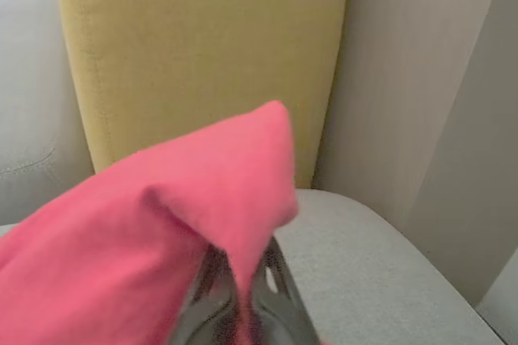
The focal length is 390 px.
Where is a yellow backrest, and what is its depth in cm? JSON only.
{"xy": [199, 16], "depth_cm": 37.6}
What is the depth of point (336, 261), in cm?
34.2
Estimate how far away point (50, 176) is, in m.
0.51
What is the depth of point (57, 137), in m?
0.55
